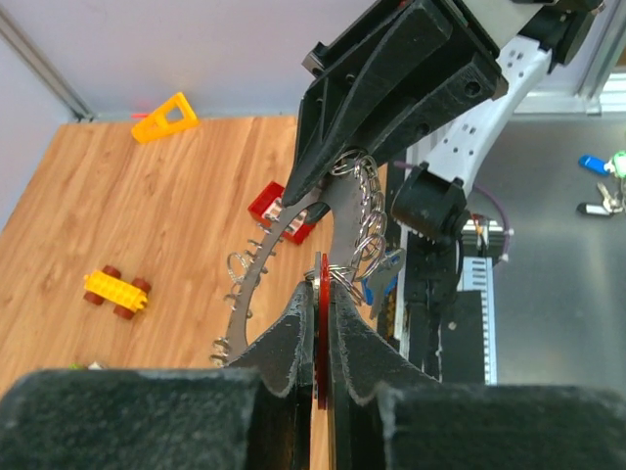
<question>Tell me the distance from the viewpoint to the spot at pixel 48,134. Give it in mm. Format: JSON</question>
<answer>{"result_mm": 895}</answer>
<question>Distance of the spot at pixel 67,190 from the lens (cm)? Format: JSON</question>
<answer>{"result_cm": 81.7}</answer>
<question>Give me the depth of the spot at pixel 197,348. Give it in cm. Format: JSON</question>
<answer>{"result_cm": 60.9}</answer>
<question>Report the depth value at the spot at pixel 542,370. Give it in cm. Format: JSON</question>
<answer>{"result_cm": 50.6}</answer>
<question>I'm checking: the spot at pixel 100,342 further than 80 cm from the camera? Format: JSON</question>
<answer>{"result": false}</answer>
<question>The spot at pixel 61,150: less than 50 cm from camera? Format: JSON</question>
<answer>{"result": false}</answer>
